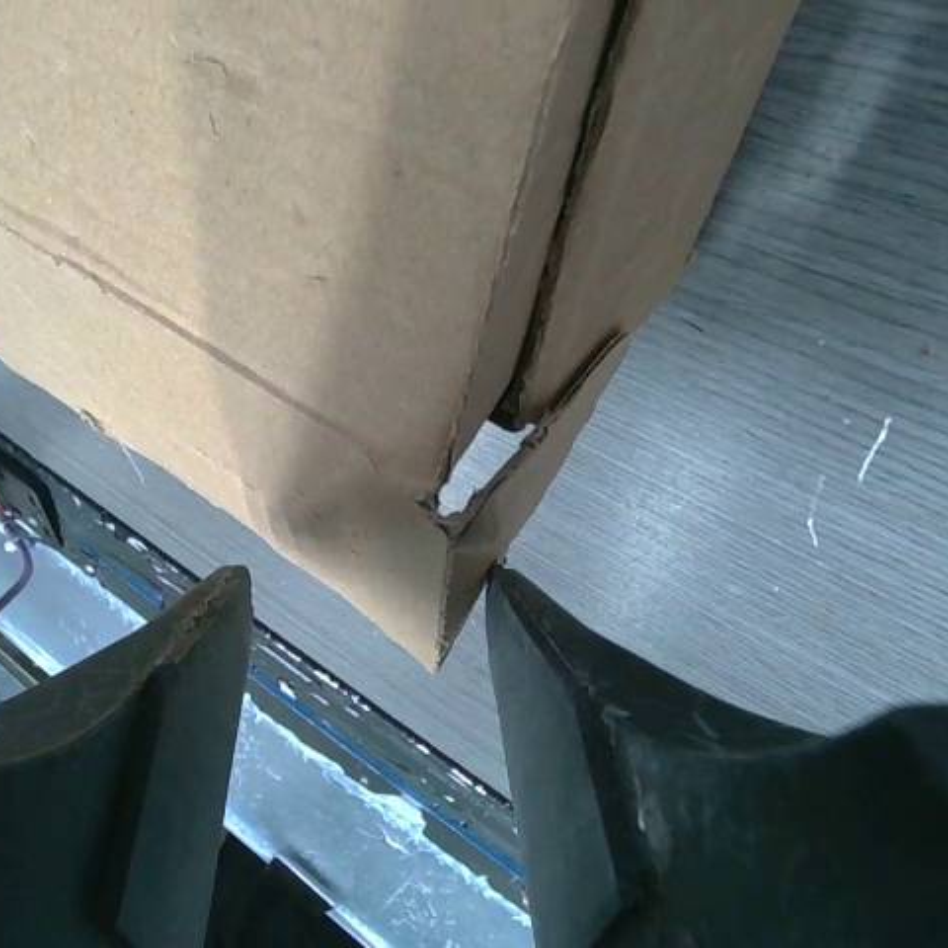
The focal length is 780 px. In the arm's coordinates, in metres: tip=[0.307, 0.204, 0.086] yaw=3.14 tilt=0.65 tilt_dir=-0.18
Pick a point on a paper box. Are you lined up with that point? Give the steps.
Paper box: pixel (208, 220)
Where the gripper would land if lowered vertically: (549, 384)
Error right in the picture: about -0.011 m
Error up in the picture: about 0.074 m
Picture right, in the arm's axes = (cos(yaw), sin(yaw)) = (cos(3.14), sin(3.14)) = (-1.000, 0.002)
Picture up, in the arm's axes = (-sin(yaw), cos(yaw)) = (-0.002, -1.000)
Move = error right * picture right + error up * picture up = -0.011 * (-1.000, 0.002) + 0.074 * (-0.002, -1.000) = (0.011, -0.074) m
New position = tip + move = (0.307, 0.204) + (0.011, -0.074) = (0.318, 0.130) m
Length of the move = sqrt(0.011^2 + (-0.074)^2) = 0.075 m
Lined up (within 0.02 m)? 0.075 >= 0.02, so no
